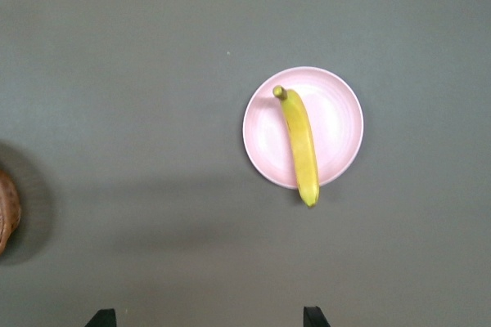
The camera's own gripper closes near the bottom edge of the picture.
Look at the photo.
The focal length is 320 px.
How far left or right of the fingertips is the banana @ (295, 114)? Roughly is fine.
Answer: Right: 12 cm
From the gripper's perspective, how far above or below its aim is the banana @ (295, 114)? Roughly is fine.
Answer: Up: 15 cm
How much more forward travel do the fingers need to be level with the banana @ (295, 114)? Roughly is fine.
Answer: Roughly 38 cm
